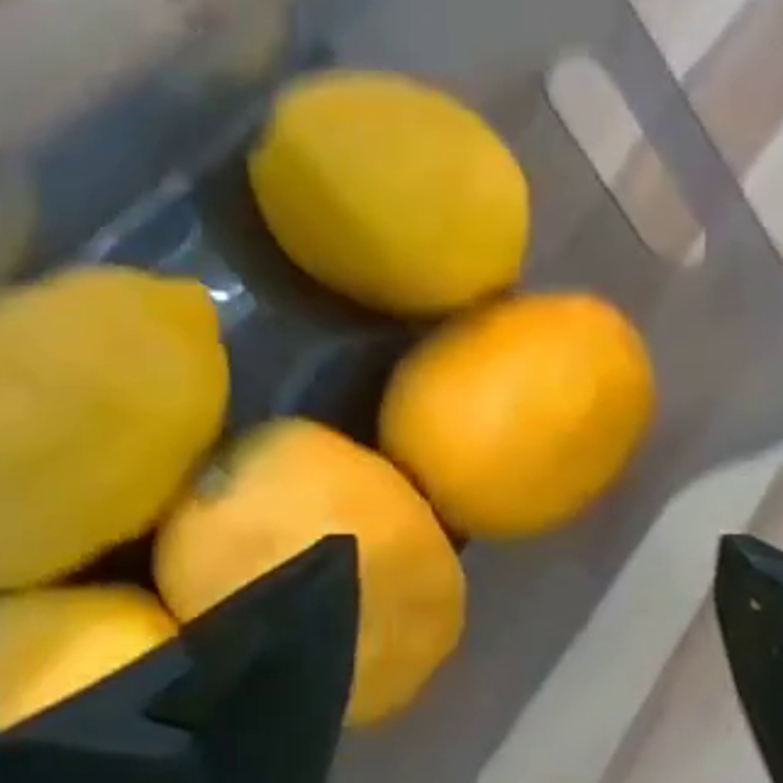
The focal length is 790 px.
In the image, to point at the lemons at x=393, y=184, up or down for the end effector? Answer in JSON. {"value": "up"}
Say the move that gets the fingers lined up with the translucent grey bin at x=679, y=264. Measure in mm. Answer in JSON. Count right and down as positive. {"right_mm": 61, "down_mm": -18}
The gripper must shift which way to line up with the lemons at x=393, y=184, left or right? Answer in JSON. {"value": "left"}
